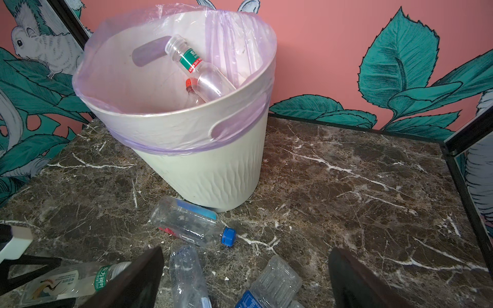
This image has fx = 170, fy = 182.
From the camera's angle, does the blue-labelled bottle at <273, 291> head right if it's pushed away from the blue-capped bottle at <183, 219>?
Yes
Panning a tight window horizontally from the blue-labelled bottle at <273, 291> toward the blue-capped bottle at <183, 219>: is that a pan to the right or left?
Left
